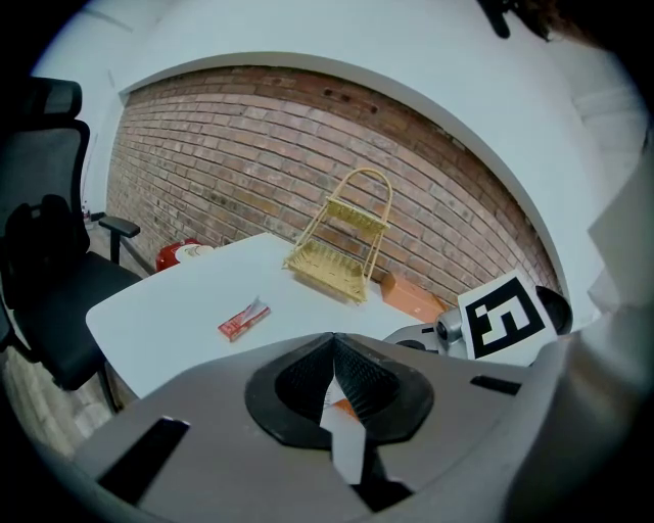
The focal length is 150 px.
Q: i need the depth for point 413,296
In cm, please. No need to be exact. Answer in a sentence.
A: That's 48 cm.
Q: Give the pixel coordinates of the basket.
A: 341,245
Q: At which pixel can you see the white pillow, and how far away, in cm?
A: I don't see any white pillow in this image.
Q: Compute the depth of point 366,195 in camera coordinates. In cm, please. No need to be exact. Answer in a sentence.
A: Point 366,195 sits about 54 cm away.
